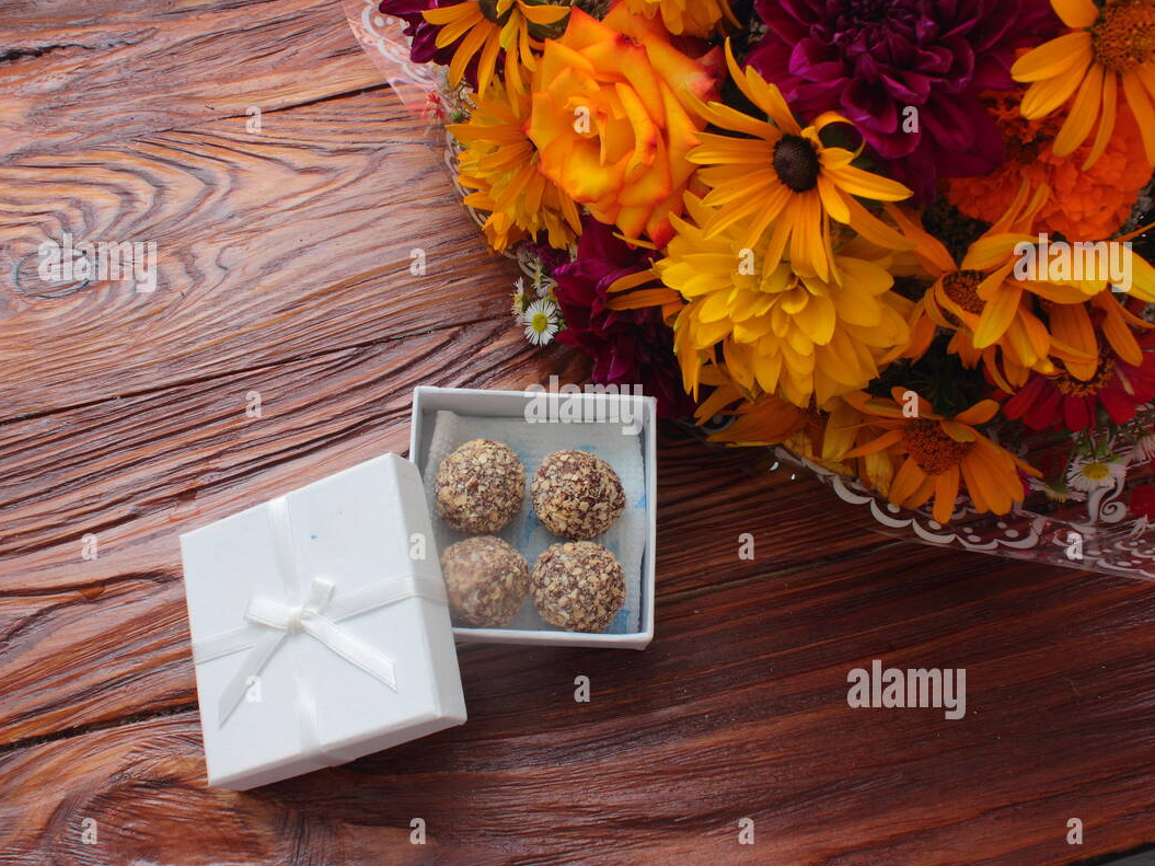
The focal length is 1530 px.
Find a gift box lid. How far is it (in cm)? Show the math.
Position in the image: (319, 625)
Edge pixels: (256, 785), (388, 454)
Size in pixels = sqrt((388 - 256)^2 + (785 - 454)^2) = 356 px
Physical size: about 11.2 cm
Depth = focal length * physical size / size in pixels = 1530 * 11.2 / 356 = 48.1 cm
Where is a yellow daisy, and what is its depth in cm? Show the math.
Position in the image: (784, 180)
Edge pixels: (699, 106), (901, 249)
Size in pixels = sqrt((901 - 699)^2 + (249 - 106)^2) = 247 px
Physical size: about 6.6 cm
Depth = focal length * physical size / size in pixels = 1530 * 6.6 / 247 = 40.9 cm
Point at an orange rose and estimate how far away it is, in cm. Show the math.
Position in the image: (621, 118)
Edge pixels: (610, 13), (638, 235)
Size in pixels = sqrt((638 - 610)^2 + (235 - 13)^2) = 224 px
Physical size: about 6.3 cm
Depth = focal length * physical size / size in pixels = 1530 * 6.3 / 224 = 43.0 cm
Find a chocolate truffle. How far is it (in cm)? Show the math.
Position in the image: (577, 495)
Edge pixels: (536, 471), (615, 519)
Size in pixels = sqrt((615 - 536)^2 + (519 - 471)^2) = 92 px
Physical size: about 3.0 cm
Depth = focal length * physical size / size in pixels = 1530 * 3.0 / 92 = 49.9 cm
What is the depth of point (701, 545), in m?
0.535
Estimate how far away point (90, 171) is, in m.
0.597
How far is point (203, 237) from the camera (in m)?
0.584
